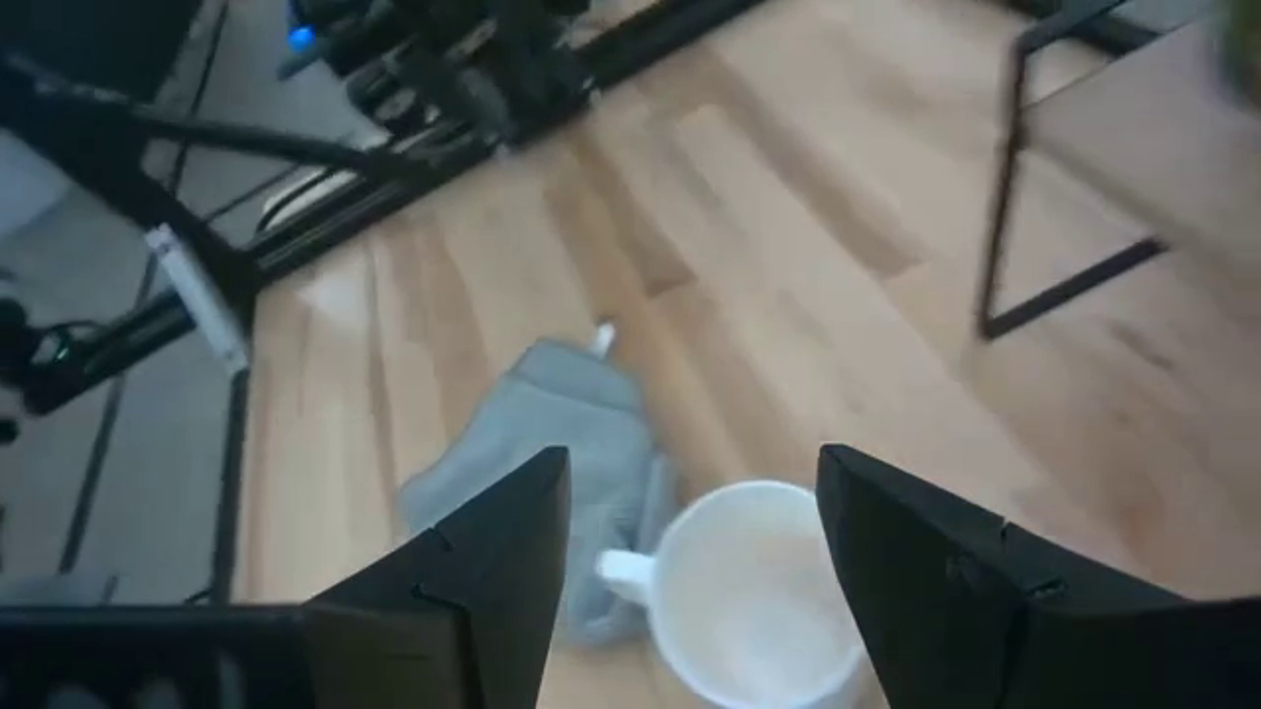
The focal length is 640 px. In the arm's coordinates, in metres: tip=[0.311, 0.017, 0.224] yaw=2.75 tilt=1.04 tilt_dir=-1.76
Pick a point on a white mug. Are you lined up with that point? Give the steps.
White mug: at (759, 593)
Where the gripper would land if lowered straight down: (809, 662)
Offset right in the image: about -0.017 m
Offset up in the image: about 0.030 m
Image right, in the arm's axes = (cos(yaw), sin(yaw)) = (cos(2.75), sin(2.75)) = (-0.924, 0.382)
Image up, in the arm's axes = (-sin(yaw), cos(yaw)) = (-0.382, -0.924)
Move = offset right * image right + offset up * image up = -0.017 * (-0.924, 0.382) + 0.030 * (-0.382, -0.924) = (0.004, -0.034) m
Target = tip + move = (0.311, 0.017) + (0.004, -0.034) = (0.315, -0.017) m
Distance to move = sqrt(0.004^2 + (-0.034)^2) = 0.034 m
Lined up (within 0.02 m)? 0.034 >= 0.02, so no
